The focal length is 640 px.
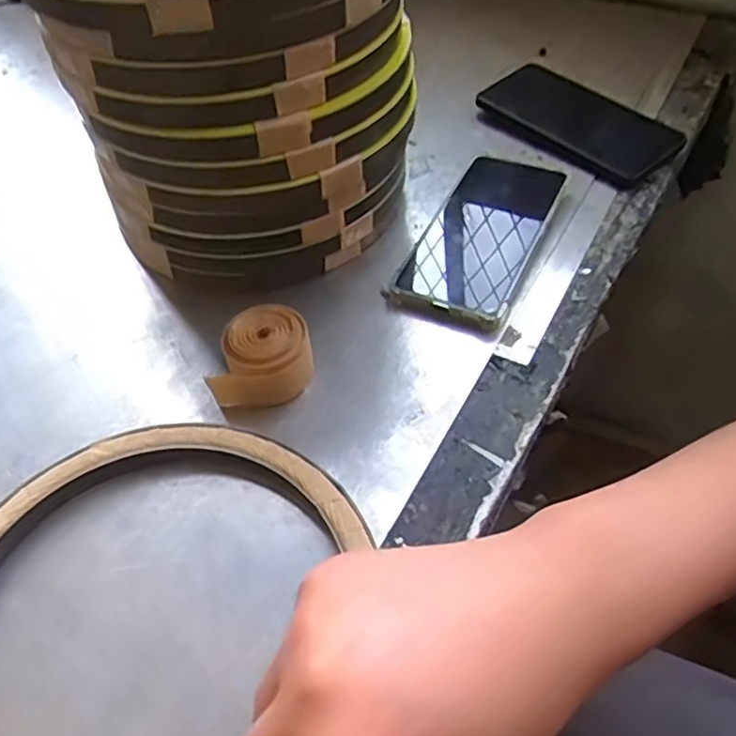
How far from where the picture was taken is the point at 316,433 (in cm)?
37.6

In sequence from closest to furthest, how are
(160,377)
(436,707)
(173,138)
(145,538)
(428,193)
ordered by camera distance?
1. (436,707)
2. (145,538)
3. (173,138)
4. (160,377)
5. (428,193)

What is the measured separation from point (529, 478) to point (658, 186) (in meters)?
0.766

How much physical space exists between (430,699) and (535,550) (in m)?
0.061

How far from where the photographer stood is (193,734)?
27.4cm

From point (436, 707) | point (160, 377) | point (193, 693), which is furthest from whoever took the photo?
point (160, 377)

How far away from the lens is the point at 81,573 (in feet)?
1.053

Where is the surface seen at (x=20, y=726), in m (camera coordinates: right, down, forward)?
(-0.153, 0.158, 0.275)

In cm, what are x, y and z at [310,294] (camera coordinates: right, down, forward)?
(-4.1, -5.2, 45.2)

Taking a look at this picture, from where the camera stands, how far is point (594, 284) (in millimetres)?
441

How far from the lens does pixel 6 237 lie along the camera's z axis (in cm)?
50.7

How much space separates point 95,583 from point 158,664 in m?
0.055

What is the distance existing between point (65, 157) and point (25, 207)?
0.065m

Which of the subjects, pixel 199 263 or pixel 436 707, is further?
pixel 199 263

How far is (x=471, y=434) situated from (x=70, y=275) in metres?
0.319

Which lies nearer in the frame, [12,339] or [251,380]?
[251,380]

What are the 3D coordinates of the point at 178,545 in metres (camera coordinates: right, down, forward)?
(-0.099, 0.093, 0.330)

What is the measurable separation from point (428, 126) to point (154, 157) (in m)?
0.272

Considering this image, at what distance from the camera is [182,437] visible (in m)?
0.358

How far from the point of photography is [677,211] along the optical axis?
2.366 feet

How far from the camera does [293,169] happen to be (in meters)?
0.378

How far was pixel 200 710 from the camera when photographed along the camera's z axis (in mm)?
281

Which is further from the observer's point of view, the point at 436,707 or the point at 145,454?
the point at 145,454
